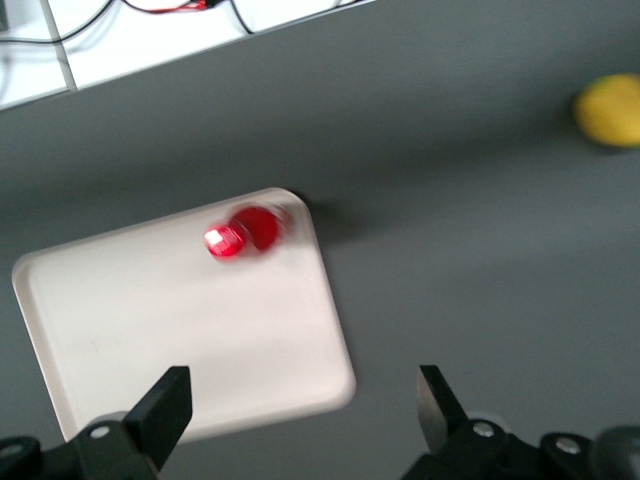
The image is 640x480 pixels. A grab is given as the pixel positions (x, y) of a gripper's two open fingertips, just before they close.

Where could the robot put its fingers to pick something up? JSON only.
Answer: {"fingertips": [[235, 201], [252, 267]]}

